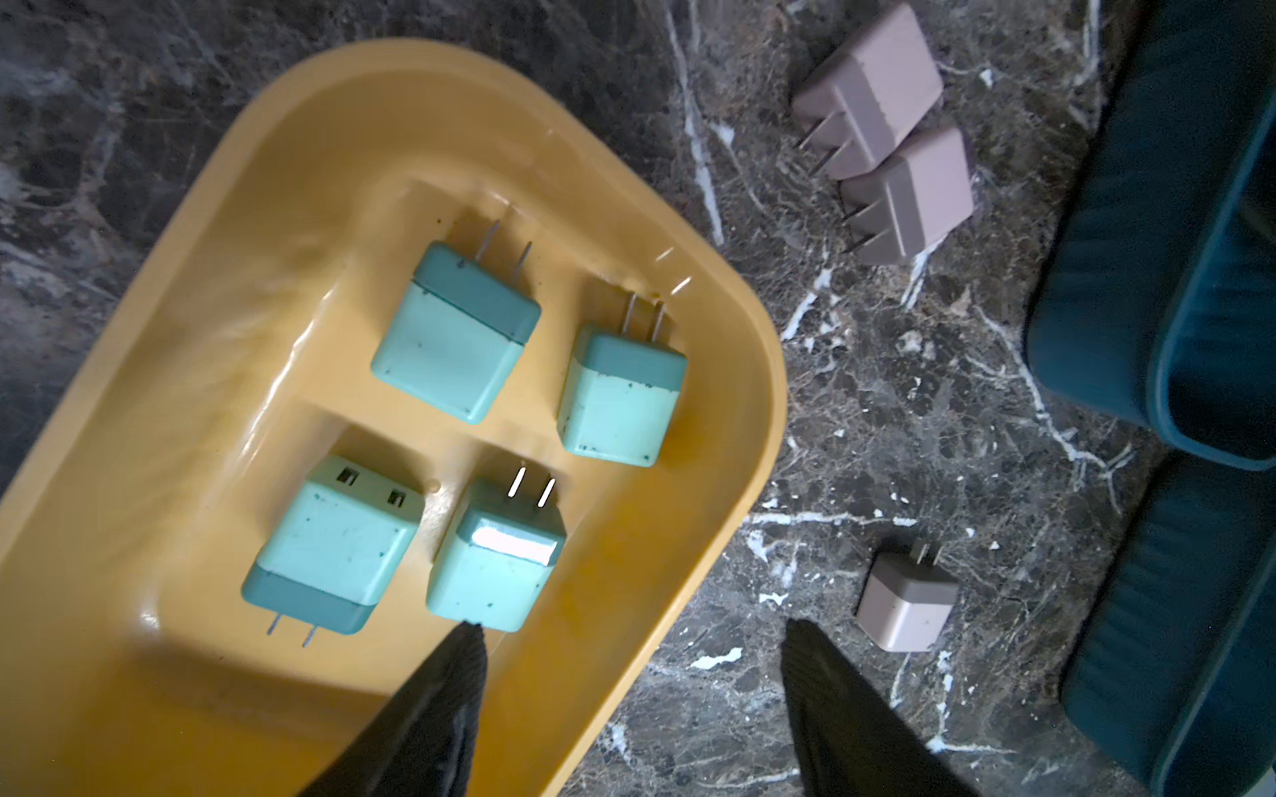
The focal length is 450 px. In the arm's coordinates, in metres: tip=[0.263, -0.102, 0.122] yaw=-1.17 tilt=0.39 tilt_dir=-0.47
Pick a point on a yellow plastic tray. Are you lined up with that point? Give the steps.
Yellow plastic tray: pixel (401, 142)
Where the gripper would land: (557, 459)
Gap right in the picture: about -0.046 m
Gap up in the picture: about 0.109 m
Picture right, in the arm's axes = (cos(yaw), sin(yaw)) = (cos(-1.17), sin(-1.17)) = (0.390, -0.921)
Picture up, in the arm's axes = (-sin(yaw), cos(yaw)) = (0.921, 0.390)
Move = gap right * picture right + gap up * picture up = -0.046 * (0.390, -0.921) + 0.109 * (0.921, 0.390) = (0.082, 0.085) m
New position = tip + move = (0.263, -0.102) + (0.082, 0.085) = (0.345, -0.017) m
Distance to move = sqrt(0.082^2 + 0.085^2) = 0.118 m
Lined up (within 0.02 m)? 0.118 >= 0.02, so no
